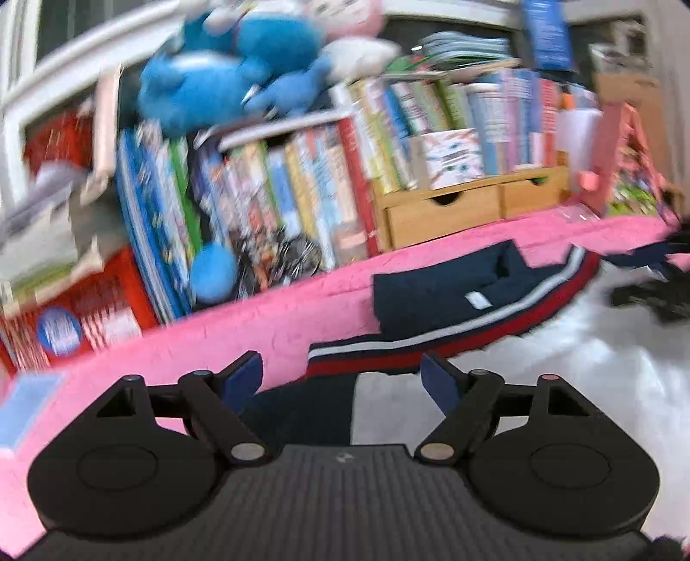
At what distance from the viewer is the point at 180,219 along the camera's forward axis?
0.391 meters

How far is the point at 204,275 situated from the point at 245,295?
0.075m

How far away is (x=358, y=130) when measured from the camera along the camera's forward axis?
0.494 metres

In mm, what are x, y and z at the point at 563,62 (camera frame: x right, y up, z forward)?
(497, 491, 475)

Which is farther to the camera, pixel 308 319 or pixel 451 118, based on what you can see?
pixel 451 118

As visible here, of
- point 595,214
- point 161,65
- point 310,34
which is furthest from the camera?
point 595,214

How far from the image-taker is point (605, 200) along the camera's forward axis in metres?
0.440

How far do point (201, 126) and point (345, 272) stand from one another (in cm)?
29.7

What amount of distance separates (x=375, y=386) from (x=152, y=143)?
39.7 centimetres

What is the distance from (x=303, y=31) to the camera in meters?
0.377

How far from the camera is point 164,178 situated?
14.45 inches

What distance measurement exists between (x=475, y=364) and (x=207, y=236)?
1.211 feet

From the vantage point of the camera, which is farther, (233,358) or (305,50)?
(305,50)

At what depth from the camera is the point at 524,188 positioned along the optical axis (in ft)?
1.742

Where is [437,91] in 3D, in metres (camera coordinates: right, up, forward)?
(0.176, 0.352, 0.513)

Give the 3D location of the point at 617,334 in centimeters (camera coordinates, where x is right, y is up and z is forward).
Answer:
(22.6, -4.6, 19.1)

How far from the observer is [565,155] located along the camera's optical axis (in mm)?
553

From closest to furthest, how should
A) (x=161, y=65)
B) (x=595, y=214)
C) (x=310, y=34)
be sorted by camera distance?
(x=161, y=65), (x=310, y=34), (x=595, y=214)

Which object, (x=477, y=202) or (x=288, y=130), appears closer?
(x=288, y=130)

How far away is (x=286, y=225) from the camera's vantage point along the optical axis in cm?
48.8

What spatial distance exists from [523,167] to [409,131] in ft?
0.862

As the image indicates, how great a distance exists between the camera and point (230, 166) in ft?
1.365

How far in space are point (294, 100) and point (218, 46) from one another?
15.4 centimetres
